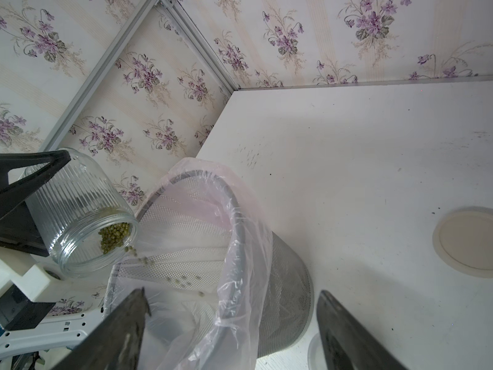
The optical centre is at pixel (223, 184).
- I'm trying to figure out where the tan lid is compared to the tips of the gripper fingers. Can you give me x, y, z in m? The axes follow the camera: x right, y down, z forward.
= 0.333, 0.026, 0.200
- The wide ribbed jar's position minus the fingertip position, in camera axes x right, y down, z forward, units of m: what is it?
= -0.153, -0.031, 0.114
